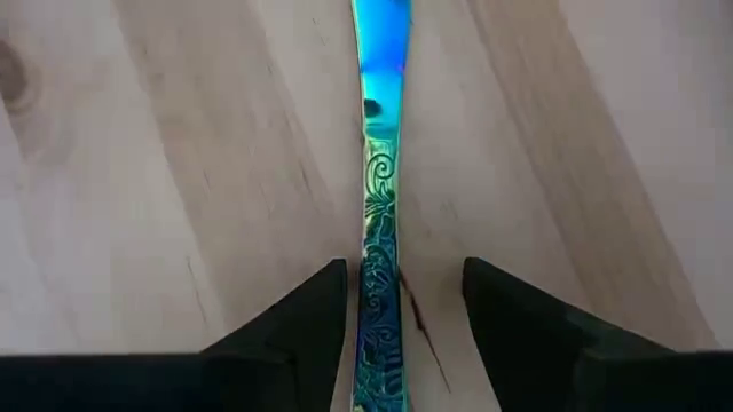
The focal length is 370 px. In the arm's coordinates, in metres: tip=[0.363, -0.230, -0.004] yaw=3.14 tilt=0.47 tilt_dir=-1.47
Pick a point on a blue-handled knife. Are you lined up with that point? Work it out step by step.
Blue-handled knife: pixel (380, 218)
Going straight down, the gripper lands at: (404, 272)
Offset right in the picture ~ -0.007 m
Offset up in the picture ~ 0.016 m
Picture right, in the arm's axes = (cos(yaw), sin(yaw)) = (cos(3.14), sin(3.14)) = (-1.000, 0.002)
Picture up, in the arm's axes = (-sin(yaw), cos(yaw)) = (-0.002, -1.000)
Move = offset right * picture right + offset up * picture up = -0.007 * (-1.000, 0.002) + 0.016 * (-0.002, -1.000) = (0.007, -0.016) m
Goal = tip + move = (0.363, -0.230) + (0.007, -0.016) = (0.370, -0.246) m
Distance to move = sqrt(0.007**2 + (-0.016)**2) = 0.017 m
Lined up (within 0.02 m)? 0.017 < 0.02, so yes
